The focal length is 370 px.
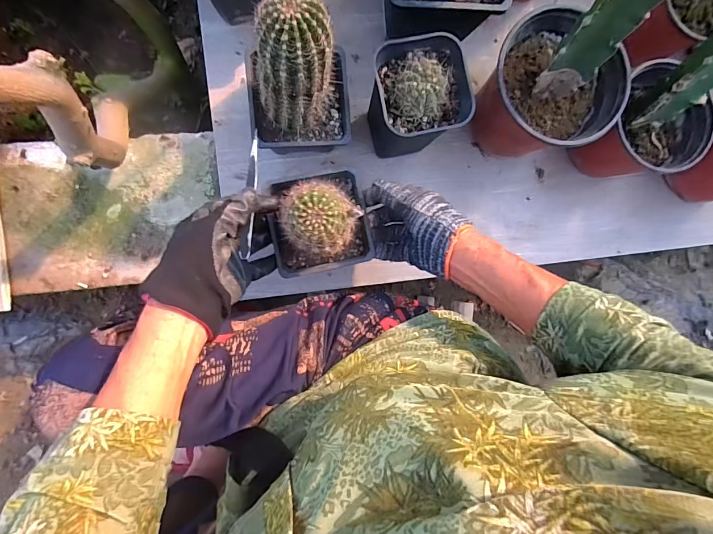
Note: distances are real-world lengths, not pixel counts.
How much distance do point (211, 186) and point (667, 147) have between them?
0.607m

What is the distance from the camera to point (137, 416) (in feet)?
0.787

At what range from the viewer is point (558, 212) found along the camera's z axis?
548 millimetres

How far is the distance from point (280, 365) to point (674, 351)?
0.303 metres

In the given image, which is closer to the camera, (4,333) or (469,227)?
(469,227)

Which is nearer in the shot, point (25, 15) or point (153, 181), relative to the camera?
point (153, 181)

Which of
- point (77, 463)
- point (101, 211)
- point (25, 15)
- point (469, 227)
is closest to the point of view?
point (77, 463)

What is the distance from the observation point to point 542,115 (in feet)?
1.438

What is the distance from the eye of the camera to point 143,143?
0.484 metres

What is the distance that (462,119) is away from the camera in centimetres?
39.0

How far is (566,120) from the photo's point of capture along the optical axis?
17.49 inches

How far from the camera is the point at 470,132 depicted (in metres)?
0.517

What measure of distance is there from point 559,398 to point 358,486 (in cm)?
12.2

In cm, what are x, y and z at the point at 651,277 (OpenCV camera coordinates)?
(69.7, 2.5, 86.0)

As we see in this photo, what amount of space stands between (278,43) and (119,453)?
306 millimetres

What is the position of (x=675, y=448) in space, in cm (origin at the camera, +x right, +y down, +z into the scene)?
(12.8, 7.3, 14.7)

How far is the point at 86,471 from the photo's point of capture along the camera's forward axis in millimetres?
218

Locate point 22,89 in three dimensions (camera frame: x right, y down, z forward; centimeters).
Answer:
(-22.0, -11.7, 24.0)

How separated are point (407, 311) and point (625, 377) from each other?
205mm

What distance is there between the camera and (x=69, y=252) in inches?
19.06

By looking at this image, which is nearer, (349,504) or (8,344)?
(349,504)

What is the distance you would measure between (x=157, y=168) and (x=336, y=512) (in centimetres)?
46.9

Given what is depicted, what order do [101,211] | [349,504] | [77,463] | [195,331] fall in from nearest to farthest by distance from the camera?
[349,504] < [77,463] < [195,331] < [101,211]
